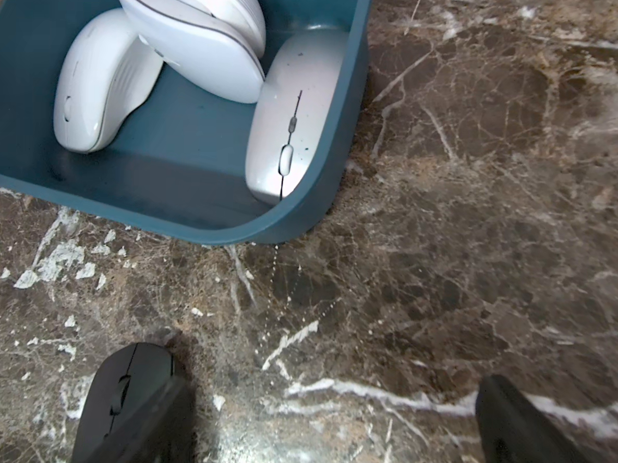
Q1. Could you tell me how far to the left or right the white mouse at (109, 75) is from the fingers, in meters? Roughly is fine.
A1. 0.15 m left.

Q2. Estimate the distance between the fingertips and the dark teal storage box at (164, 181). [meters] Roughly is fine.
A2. The fingertips are 0.19 m from the dark teal storage box at (164, 181).

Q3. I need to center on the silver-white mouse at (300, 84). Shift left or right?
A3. The answer is left.

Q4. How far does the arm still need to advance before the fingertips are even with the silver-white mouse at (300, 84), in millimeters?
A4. 142 mm or so.

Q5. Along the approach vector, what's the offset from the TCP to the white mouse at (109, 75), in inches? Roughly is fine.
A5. About 7 in.

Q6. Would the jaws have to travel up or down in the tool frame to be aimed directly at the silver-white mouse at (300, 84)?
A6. To aim directly at the silver-white mouse at (300, 84), the end effector must shift, in its own frame, up.

